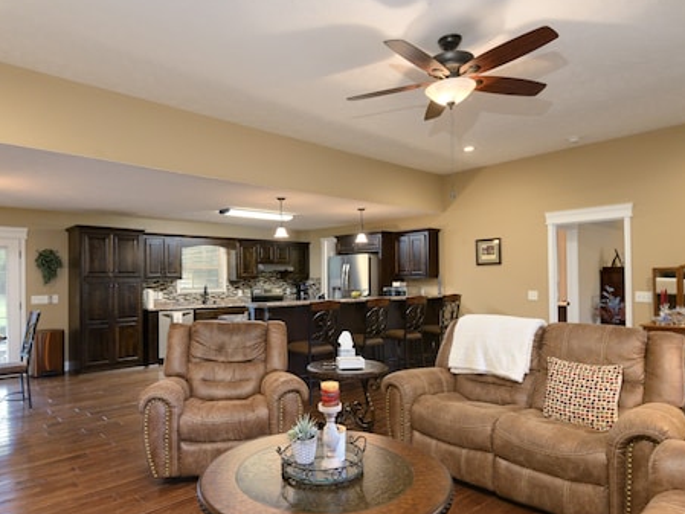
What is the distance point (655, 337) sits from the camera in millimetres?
2984

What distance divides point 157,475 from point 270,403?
0.87 meters

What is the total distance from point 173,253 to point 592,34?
677 cm

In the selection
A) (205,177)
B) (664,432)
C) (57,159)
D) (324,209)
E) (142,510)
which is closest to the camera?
(664,432)

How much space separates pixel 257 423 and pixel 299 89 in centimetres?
272

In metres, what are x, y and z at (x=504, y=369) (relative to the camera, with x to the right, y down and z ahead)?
(1.12, 0.79, 3.34)

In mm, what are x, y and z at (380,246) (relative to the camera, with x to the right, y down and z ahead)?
(616, -174, 7892)

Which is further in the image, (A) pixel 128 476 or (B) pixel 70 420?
(B) pixel 70 420

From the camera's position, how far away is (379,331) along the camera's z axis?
6040mm

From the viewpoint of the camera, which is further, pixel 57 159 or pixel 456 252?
pixel 456 252

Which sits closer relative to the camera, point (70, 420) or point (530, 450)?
point (530, 450)

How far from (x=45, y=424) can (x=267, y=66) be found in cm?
386

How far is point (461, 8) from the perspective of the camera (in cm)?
293

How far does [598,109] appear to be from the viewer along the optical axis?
189 inches

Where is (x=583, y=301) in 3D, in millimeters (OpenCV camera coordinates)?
(3658, 682, 7395)

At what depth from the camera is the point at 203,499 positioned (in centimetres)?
184

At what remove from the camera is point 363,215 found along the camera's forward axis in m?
7.79

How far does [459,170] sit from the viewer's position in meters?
7.33

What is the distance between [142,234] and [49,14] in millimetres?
4944

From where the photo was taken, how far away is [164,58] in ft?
11.2

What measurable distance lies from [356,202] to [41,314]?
4.93m

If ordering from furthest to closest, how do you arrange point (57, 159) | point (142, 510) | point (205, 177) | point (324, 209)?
1. point (324, 209)
2. point (205, 177)
3. point (57, 159)
4. point (142, 510)

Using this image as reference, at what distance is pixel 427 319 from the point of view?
286 inches
